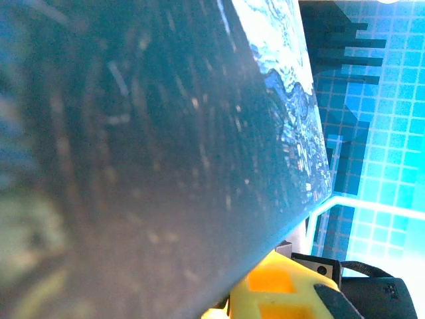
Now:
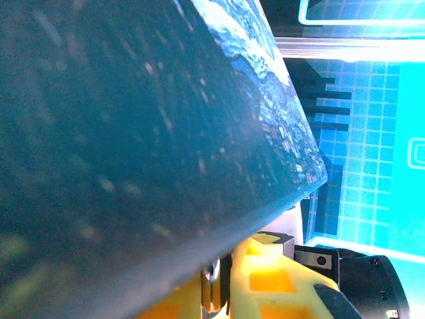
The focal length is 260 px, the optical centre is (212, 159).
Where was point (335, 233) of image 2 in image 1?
[355, 193]
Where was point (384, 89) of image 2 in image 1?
[423, 35]
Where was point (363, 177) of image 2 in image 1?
[391, 135]
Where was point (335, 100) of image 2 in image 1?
[366, 49]
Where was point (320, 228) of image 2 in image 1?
[340, 188]
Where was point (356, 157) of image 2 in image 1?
[385, 113]
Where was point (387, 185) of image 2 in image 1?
[418, 143]
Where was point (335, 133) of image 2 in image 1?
[363, 86]
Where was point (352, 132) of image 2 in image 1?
[383, 86]
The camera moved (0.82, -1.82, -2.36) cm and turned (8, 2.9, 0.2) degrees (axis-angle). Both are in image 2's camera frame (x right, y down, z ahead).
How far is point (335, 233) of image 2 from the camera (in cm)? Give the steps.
Match in image 1: (355, 193)
Lens distortion: small
Corrected for the turn = (355, 193) rotated by (-8, -2.9, -0.2) degrees = (342, 229)
Shift in x = 342 − 335 = 7 px, too small to triangulate
Estimated depth ≈ 62.8 cm
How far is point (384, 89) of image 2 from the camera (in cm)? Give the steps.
Match in image 1: (423, 35)
Lens distortion: small
Corrected for the turn = (423, 35) rotated by (-8, -2.9, -0.2) degrees = (392, 80)
Shift in y = 80 − 89 = -9 px, too small to triangulate
Estimated depth ≈ 65.3 cm
